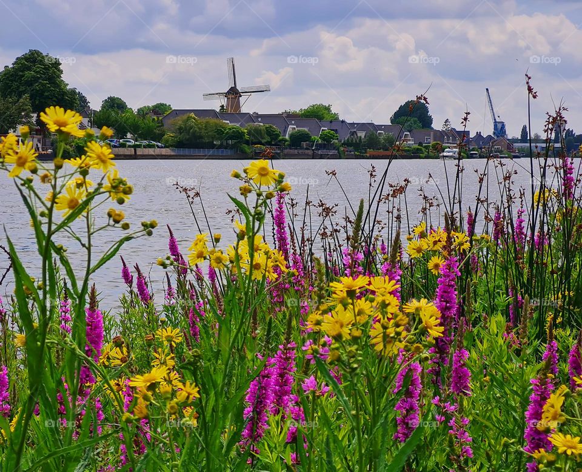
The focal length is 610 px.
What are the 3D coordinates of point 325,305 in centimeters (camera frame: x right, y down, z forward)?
(9, 18, 163)

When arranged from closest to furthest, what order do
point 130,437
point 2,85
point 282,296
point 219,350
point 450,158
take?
point 130,437 → point 219,350 → point 282,296 → point 450,158 → point 2,85

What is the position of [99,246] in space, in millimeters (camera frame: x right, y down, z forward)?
(-3559, 186, 11391)

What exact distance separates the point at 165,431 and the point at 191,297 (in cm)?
208

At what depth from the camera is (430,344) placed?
166cm

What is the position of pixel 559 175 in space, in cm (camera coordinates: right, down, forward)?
(235, -53, 538)

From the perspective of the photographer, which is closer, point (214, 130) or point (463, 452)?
point (463, 452)

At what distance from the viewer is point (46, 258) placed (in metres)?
1.25

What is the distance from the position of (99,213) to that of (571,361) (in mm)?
18904

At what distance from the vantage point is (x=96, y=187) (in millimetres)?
1394

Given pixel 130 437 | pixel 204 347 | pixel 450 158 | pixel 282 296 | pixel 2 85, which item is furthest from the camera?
pixel 2 85

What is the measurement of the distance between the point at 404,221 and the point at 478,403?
1183cm

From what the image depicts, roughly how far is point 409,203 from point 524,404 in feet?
63.9

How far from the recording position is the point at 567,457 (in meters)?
1.47

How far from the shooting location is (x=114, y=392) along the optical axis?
1.63 m

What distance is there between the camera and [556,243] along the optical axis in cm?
655

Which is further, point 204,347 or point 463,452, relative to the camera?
point 204,347

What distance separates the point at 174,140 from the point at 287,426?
257ft

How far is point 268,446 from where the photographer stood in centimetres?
218

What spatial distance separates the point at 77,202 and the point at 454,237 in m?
2.89

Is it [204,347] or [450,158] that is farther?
[450,158]

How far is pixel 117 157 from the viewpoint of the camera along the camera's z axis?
68438 mm

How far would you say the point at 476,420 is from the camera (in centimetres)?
264
